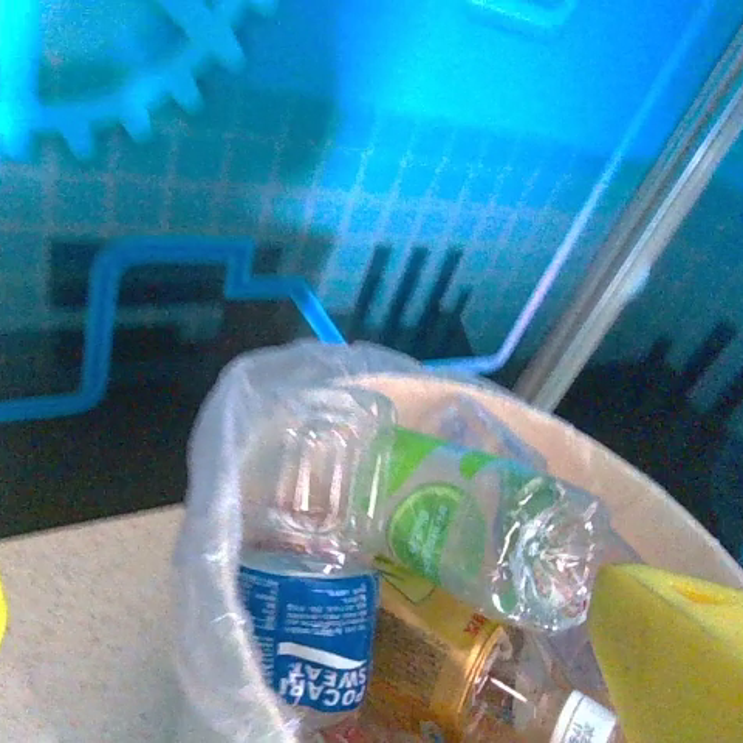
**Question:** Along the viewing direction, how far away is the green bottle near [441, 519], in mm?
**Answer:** 231 mm.

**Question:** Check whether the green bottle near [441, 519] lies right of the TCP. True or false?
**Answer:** True.

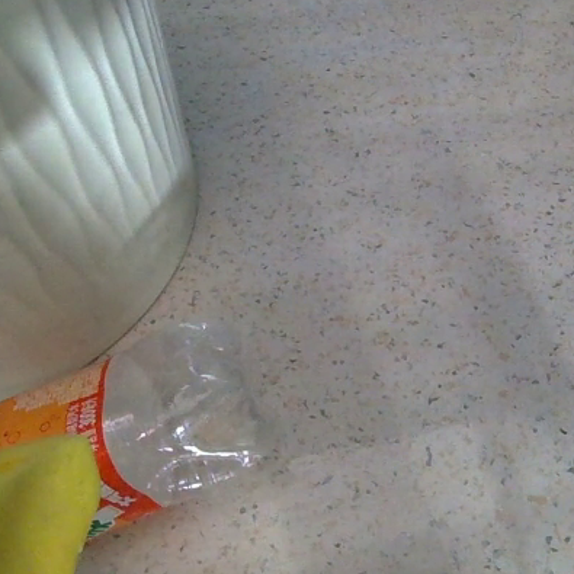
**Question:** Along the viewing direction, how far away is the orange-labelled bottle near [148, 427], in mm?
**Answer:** 183 mm.

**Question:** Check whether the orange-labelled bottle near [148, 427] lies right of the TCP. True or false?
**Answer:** False.

